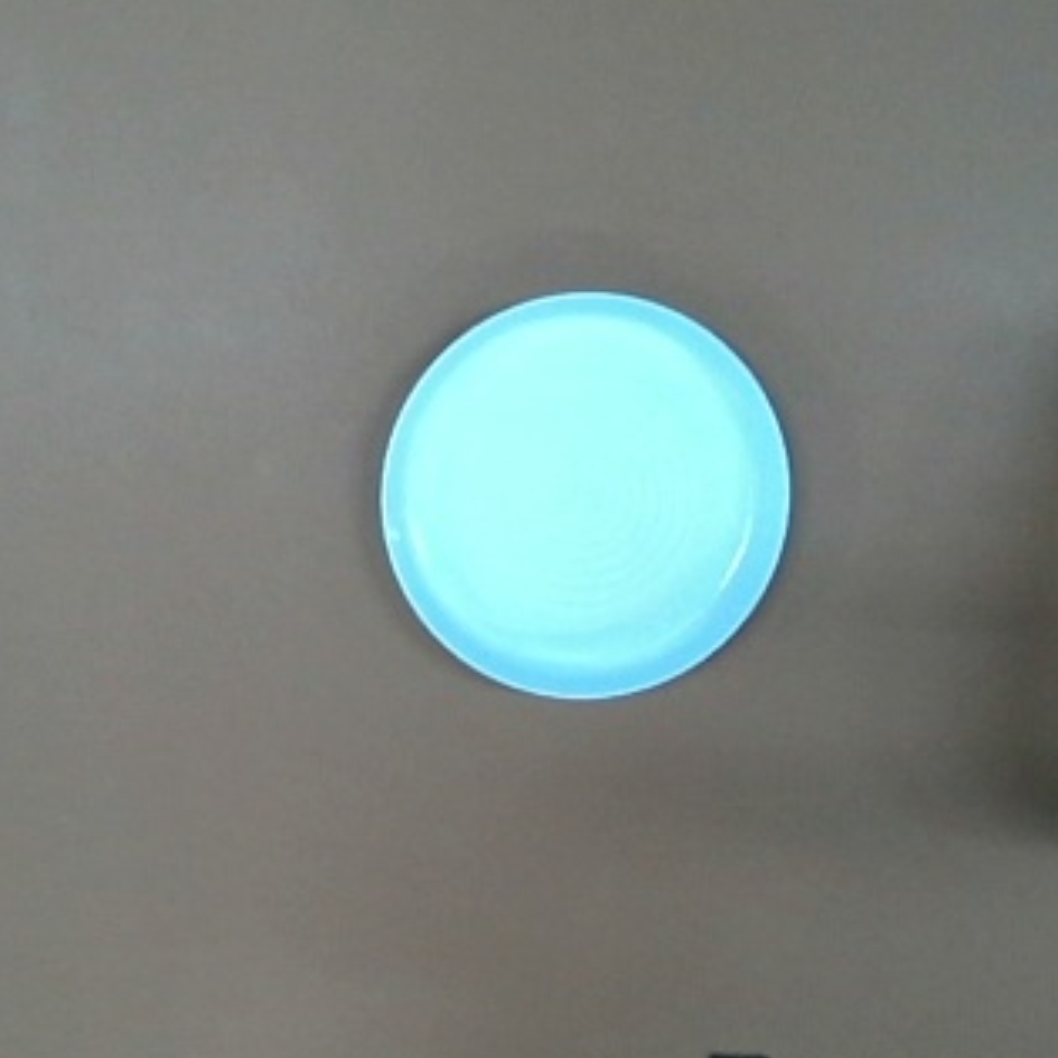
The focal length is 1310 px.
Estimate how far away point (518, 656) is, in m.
0.619
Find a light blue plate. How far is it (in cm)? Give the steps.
Location: (586, 478)
Endpoints: (384, 495), (787, 495)
Size in pixels = 787 - 384 = 403 px
Physical size: about 18.4 cm
Distance = focal length * physical size / size in pixels = 1310 * 18.4 / 403 = 59.8 cm
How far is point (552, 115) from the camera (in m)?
0.587
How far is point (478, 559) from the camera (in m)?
0.616
